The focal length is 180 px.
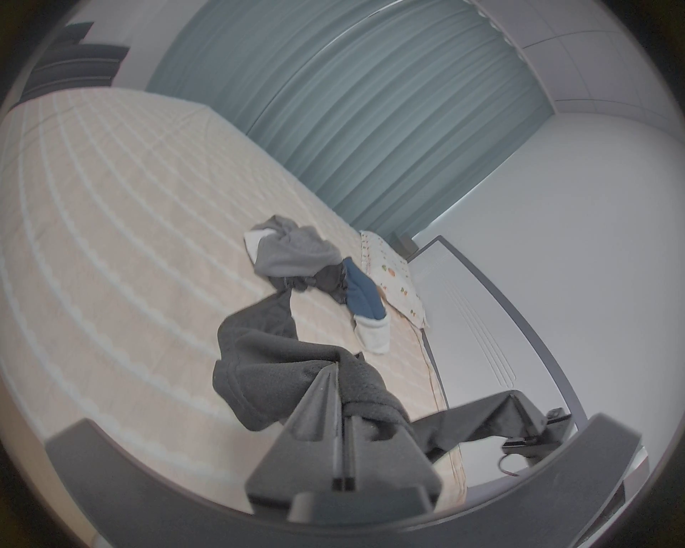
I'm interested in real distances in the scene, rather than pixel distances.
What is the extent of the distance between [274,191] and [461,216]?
1360 millimetres

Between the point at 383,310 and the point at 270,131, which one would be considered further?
the point at 270,131

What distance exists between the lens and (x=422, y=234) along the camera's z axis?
158.0 centimetres

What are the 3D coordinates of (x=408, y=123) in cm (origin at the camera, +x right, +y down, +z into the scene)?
(52.0, -116.7, 114.7)

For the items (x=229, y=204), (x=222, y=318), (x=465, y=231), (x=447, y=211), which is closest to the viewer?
(x=222, y=318)

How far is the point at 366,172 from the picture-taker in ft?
4.543

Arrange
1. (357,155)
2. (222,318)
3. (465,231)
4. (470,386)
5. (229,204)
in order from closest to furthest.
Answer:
(222,318)
(229,204)
(470,386)
(465,231)
(357,155)

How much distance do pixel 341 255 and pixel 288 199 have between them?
1.135 ft

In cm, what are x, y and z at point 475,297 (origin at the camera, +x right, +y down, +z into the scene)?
(65.5, 11.7, 78.6)

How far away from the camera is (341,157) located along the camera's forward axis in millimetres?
1325

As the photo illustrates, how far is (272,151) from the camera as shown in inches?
51.12

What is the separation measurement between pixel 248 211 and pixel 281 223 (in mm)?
115

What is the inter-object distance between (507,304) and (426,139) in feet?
4.396

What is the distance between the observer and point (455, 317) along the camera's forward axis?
80.2 cm

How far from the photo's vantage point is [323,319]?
45.3cm

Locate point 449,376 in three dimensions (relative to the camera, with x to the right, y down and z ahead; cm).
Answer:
(44.9, 43.0, 64.1)

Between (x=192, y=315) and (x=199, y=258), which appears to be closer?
(x=192, y=315)

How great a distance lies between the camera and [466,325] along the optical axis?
0.731 metres

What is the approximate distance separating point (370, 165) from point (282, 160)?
28.15 inches

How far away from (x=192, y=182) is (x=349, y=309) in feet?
1.913

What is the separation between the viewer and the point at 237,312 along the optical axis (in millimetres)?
287

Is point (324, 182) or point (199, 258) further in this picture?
point (324, 182)

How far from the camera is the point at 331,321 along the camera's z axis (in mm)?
472
